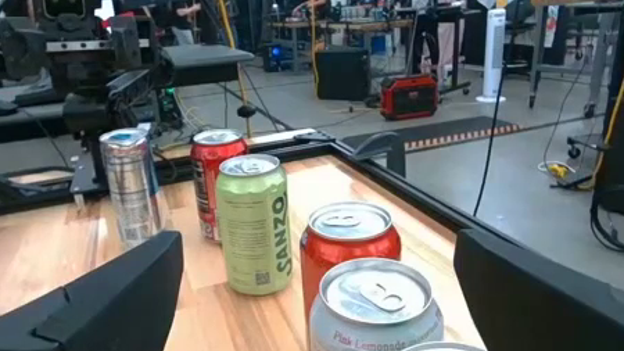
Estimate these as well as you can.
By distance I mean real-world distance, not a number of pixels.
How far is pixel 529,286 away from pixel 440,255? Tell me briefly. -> Straight-line distance, pixel 529,286 to pixel 440,255: 409 mm.
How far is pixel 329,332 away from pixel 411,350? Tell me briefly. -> Straight-line distance, pixel 329,332 to pixel 411,350: 44 mm.
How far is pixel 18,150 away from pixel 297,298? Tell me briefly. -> Straight-line distance, pixel 18,150 to pixel 297,298: 871 mm.
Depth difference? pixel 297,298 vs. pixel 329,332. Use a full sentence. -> The difference in camera distance, pixel 297,298 minus pixel 329,332, is 207 mm.
